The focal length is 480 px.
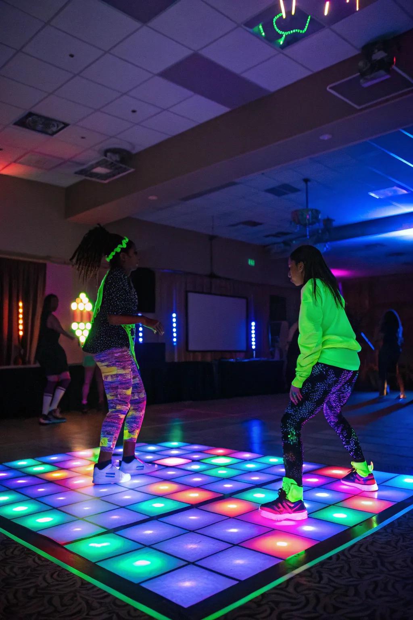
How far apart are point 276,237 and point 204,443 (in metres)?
6.77

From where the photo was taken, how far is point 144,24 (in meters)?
3.68

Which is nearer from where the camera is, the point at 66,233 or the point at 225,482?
the point at 225,482

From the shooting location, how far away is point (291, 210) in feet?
27.1

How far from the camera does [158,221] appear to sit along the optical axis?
28.8 ft

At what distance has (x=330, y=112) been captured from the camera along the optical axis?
4363mm

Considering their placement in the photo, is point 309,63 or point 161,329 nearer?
point 161,329

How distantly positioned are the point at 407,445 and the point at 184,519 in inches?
97.6

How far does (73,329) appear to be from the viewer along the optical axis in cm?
743

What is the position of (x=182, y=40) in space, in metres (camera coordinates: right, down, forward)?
(-0.20, -2.19, 3.90)

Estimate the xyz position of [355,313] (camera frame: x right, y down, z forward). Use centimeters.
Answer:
(323, 8, 1040)

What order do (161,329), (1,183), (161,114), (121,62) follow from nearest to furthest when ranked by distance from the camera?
(161,329) → (121,62) → (161,114) → (1,183)

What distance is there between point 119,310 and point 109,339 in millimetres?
180

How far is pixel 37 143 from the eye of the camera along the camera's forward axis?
18.8 feet

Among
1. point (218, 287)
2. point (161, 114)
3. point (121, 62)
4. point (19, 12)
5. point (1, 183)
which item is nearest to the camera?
point (19, 12)

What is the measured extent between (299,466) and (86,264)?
1.72 meters

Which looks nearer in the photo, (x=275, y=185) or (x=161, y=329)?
(x=161, y=329)

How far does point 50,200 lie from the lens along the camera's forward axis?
283 inches

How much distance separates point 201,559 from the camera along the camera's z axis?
5.86ft

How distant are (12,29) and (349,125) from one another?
9.66 feet

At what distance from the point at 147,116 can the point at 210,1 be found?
184 centimetres

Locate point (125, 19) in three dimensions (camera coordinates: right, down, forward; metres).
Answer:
(-0.61, -2.19, 3.62)

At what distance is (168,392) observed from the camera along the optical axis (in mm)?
7902
